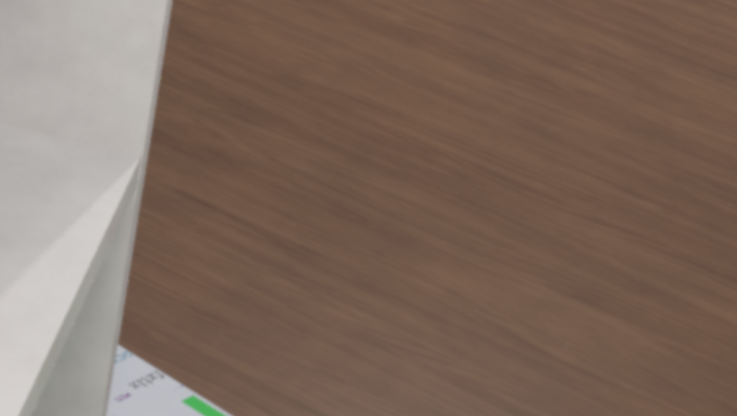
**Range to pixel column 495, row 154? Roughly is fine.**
Looks like 5 feet.

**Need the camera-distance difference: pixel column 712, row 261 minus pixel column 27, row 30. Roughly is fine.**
The gap is 2 feet.

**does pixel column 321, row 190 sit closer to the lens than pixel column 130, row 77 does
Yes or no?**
No

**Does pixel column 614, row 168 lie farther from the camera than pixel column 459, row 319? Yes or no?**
Yes

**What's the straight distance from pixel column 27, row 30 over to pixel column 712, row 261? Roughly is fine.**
Approximately 2 feet.

